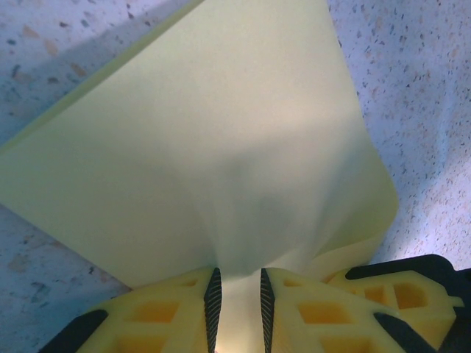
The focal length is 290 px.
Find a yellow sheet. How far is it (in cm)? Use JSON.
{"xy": [215, 147], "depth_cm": 7.9}
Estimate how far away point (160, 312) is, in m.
0.070
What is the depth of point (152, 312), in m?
0.069
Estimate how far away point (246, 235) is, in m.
0.094
